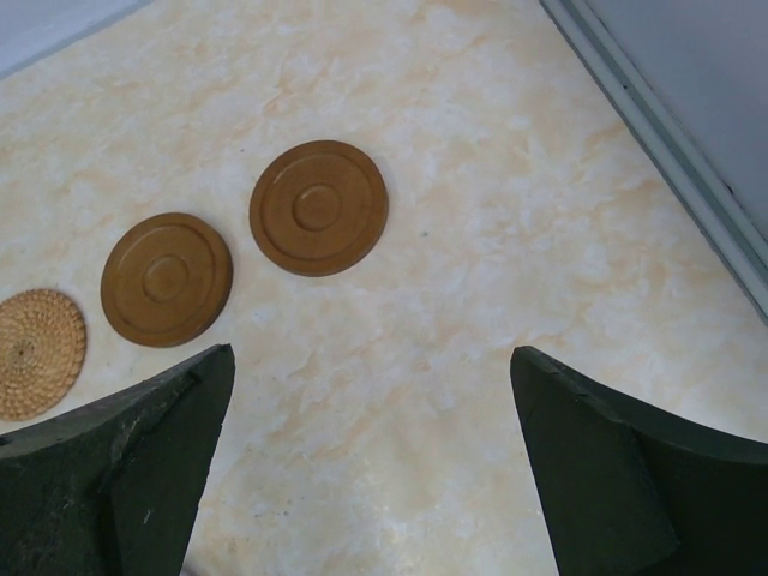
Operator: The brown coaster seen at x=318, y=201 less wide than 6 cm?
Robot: Nope
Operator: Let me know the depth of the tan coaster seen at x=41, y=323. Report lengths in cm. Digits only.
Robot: 38.0
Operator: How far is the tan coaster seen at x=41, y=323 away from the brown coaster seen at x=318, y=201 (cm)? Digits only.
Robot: 24.9
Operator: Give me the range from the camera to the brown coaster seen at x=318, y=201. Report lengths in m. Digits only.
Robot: 0.363
